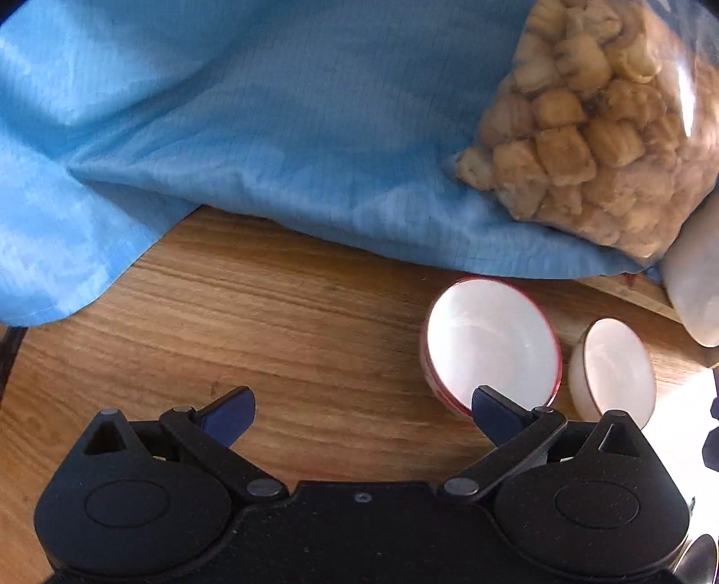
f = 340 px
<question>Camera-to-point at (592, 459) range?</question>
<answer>about 60 mm</answer>
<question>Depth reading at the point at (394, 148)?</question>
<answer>about 179 mm</answer>
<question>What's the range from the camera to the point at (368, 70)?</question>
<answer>about 164 mm</answer>
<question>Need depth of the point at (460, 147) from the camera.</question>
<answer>about 183 mm</answer>
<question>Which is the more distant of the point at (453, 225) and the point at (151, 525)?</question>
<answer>the point at (453, 225)</answer>
